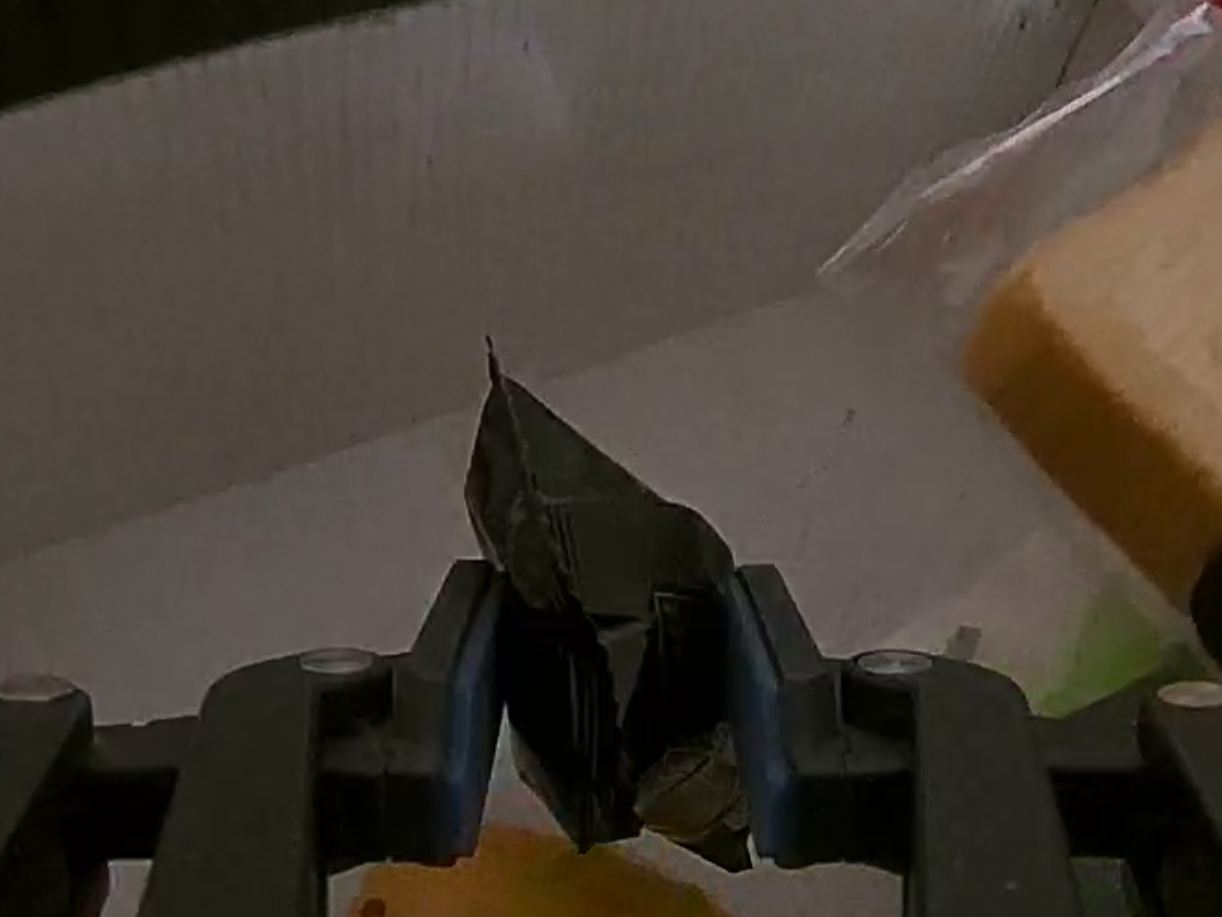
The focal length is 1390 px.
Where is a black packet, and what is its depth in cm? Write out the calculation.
Location: (611, 655)
Endpoints: (501, 618), (726, 605)
Size in the image = sqrt((726 - 501)^2 + (618 - 605)^2) = 225 px
Actual size: about 2.2 cm
Depth = focal length * actual size / size in the image = 1390 * 2.2 / 225 = 13.6 cm
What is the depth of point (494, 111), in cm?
22.3
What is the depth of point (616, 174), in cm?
25.0
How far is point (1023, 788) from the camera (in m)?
0.081
